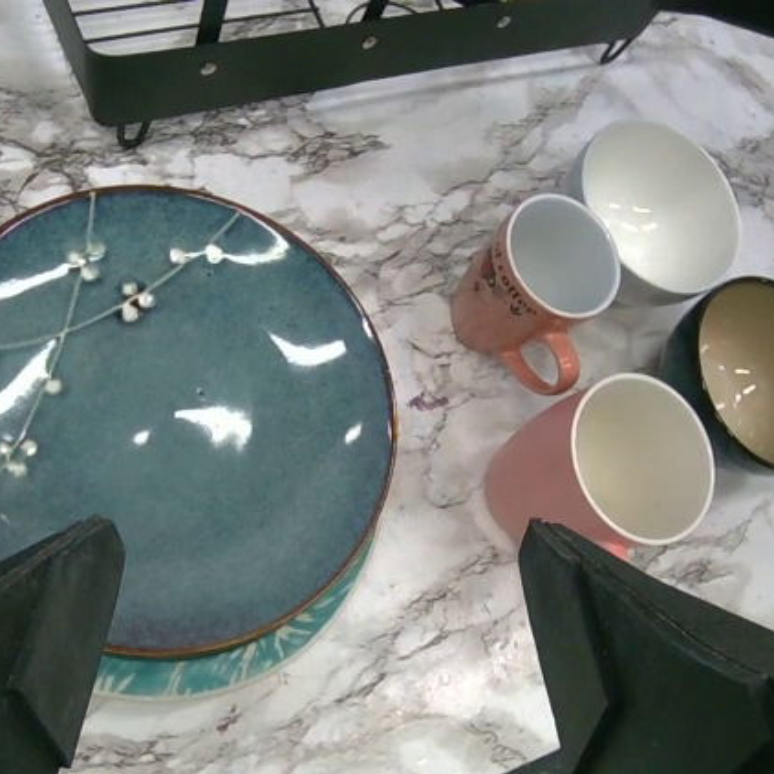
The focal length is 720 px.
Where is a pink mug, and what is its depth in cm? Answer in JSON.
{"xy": [612, 465], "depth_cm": 39.6}
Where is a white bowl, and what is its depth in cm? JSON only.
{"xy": [657, 191], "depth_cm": 47.3}
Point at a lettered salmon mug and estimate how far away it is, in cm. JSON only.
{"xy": [548, 273], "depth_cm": 40.2}
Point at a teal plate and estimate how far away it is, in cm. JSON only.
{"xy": [139, 357], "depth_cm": 33.4}
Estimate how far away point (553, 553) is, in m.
0.13
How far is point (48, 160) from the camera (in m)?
0.38
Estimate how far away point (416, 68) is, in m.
0.44
